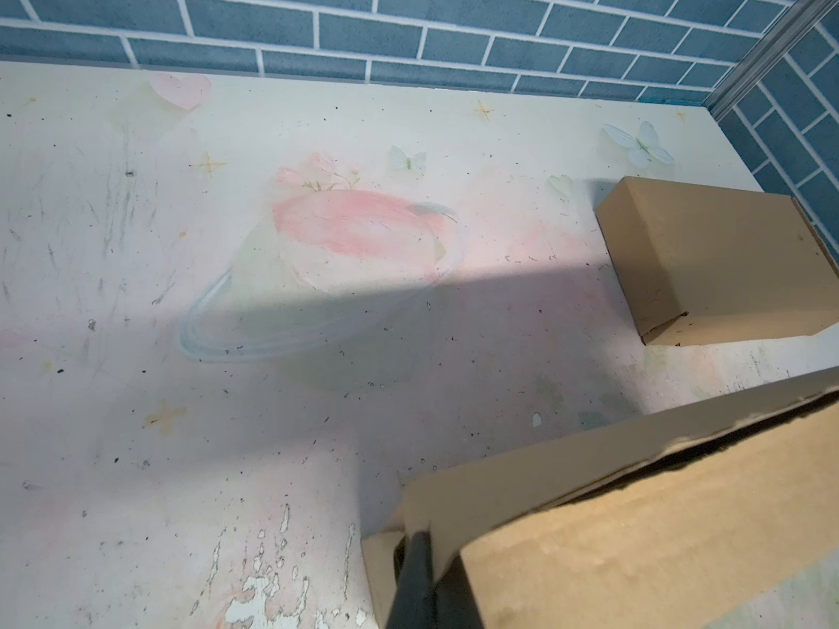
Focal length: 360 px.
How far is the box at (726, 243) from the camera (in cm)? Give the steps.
Actual size ≈ 17.6 cm
Edges: (722, 188), (735, 340)
Apparent size = sqrt((735 - 722)^2 + (340 - 188)^2) = 153 px
Depth = focal length * actual size / apparent size = 360 * 17.6 / 153 = 41.4 cm
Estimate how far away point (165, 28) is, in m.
0.36
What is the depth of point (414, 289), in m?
0.34
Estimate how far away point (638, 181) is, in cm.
40.0
